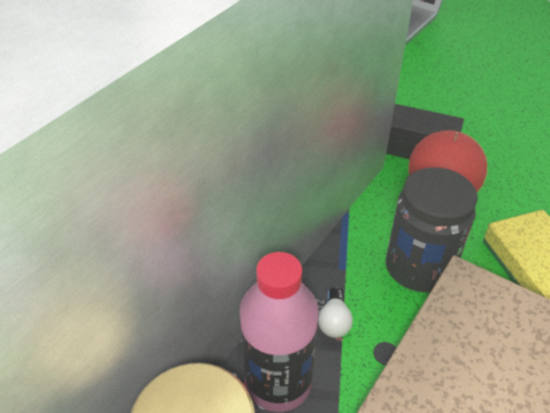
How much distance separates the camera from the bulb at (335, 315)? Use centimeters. ~50.3 cm
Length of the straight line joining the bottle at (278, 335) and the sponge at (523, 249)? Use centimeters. ~29.1 cm
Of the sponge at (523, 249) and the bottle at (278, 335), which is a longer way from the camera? the sponge
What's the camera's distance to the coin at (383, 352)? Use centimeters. ~51.0 cm
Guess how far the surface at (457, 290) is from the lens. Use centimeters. ~46.6 cm
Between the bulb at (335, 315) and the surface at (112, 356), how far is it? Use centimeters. ~21.6 cm
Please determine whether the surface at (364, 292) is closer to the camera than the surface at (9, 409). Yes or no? no
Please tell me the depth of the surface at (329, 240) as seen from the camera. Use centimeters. ~60.4 cm
